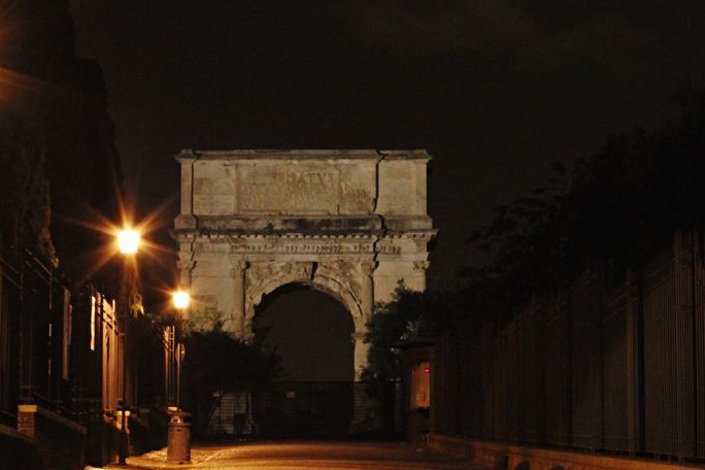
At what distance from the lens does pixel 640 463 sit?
51.1ft

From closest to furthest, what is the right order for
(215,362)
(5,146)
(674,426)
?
(674,426)
(5,146)
(215,362)

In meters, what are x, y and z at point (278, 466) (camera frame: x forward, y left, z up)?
(26.09, 1.17, -3.67)

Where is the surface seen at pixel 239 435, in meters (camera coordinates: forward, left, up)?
(63.37, 4.35, -7.74)

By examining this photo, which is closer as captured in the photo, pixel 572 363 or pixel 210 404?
pixel 572 363

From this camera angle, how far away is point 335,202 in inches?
2933

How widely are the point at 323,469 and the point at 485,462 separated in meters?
4.15

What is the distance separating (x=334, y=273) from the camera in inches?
3089

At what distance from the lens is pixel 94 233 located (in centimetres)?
3785

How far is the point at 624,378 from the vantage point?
16.8 metres

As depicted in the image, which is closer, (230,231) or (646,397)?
(646,397)

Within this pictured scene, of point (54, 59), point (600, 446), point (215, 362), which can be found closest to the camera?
point (600, 446)

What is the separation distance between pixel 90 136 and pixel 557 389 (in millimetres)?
21401

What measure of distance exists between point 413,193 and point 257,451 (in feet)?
128

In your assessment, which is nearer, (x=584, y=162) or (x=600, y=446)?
(x=600, y=446)

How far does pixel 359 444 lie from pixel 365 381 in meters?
25.3

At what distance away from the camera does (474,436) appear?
103ft

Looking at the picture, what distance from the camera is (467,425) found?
32956 mm

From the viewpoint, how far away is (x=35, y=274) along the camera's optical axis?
20.3m

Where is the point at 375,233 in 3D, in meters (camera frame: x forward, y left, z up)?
(75.50, -1.06, 0.07)

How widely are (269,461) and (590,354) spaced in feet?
37.7

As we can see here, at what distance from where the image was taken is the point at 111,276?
39.8 meters

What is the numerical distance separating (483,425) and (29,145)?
9.38 metres
